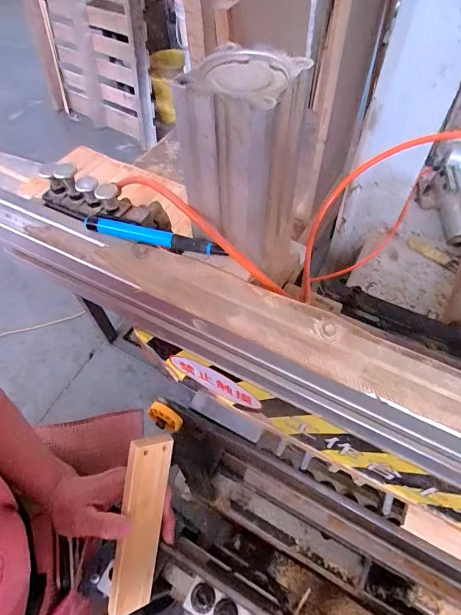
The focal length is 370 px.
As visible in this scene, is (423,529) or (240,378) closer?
(240,378)

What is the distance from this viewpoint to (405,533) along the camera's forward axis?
0.393 m

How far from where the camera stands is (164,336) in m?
0.338

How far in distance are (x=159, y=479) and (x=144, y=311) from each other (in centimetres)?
17.2

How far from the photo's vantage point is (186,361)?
0.364 meters

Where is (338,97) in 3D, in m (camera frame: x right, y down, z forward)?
(0.255, -0.497, 0.874)

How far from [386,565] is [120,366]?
3.777 feet

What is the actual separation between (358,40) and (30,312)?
4.828 ft

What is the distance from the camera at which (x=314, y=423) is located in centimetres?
32.2

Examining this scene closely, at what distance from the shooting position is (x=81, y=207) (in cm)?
31.8

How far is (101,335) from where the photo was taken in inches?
58.20

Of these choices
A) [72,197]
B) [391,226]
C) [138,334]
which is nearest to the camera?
[72,197]

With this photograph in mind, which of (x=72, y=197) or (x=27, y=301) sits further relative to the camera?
(x=27, y=301)

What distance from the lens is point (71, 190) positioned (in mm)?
315

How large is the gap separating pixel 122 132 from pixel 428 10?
6.478 feet

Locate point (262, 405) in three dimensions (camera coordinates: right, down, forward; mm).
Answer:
(31, 93, 350)

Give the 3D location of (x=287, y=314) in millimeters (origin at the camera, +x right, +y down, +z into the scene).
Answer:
(40, 5, 262)

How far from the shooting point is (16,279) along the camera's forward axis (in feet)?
5.204

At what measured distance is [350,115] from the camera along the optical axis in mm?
942

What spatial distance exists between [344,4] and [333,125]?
26.9 cm

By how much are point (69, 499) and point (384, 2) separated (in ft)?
3.631

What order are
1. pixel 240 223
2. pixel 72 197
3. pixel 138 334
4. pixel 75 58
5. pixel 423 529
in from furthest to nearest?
pixel 75 58, pixel 138 334, pixel 423 529, pixel 72 197, pixel 240 223

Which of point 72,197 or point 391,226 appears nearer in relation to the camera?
point 72,197
